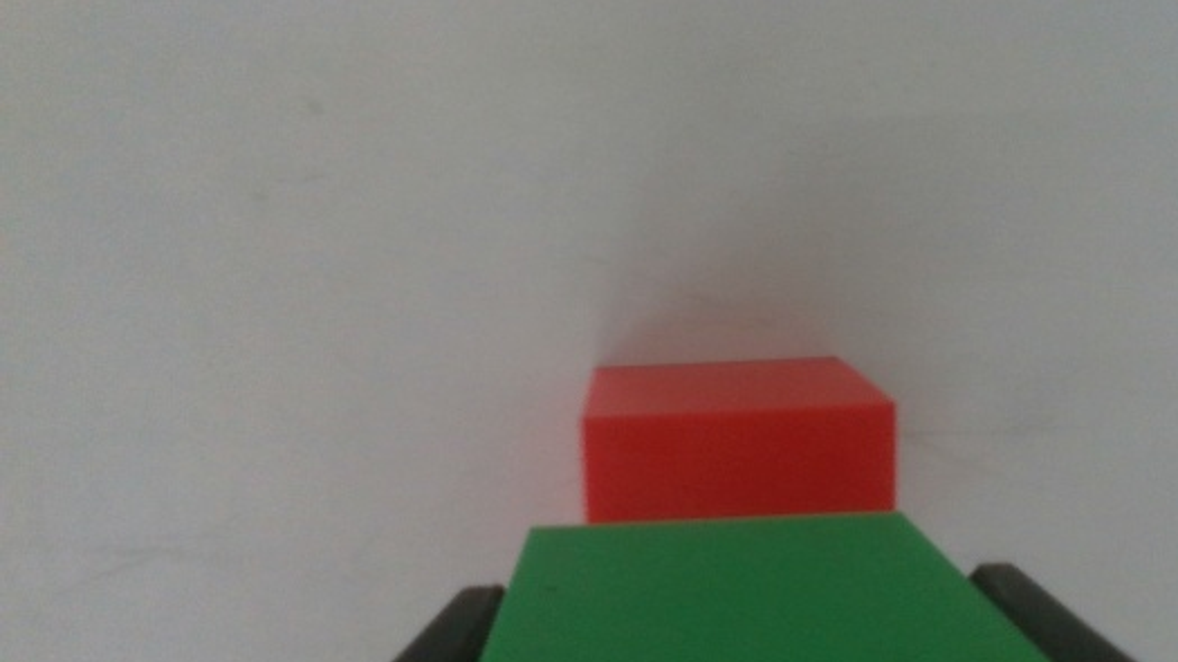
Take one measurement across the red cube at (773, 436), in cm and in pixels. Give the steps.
Physical size ≈ 5.5 cm
Edges: (583, 445), (893, 432)
Size in pixels = √((893 − 583)² + (445 − 432)²) = 310 px
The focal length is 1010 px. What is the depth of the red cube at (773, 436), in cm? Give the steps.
Distance = focal length × physical size ÷ size in pixels = 1010 × 5.5 ÷ 310 = 17.9 cm
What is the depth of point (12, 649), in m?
0.198
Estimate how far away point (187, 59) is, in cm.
18.6
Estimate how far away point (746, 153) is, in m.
0.202
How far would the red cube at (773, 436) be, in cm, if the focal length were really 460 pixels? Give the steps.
Distance = focal length × physical size ÷ size in pixels = 460 × 5.5 ÷ 310 = 8.2 cm
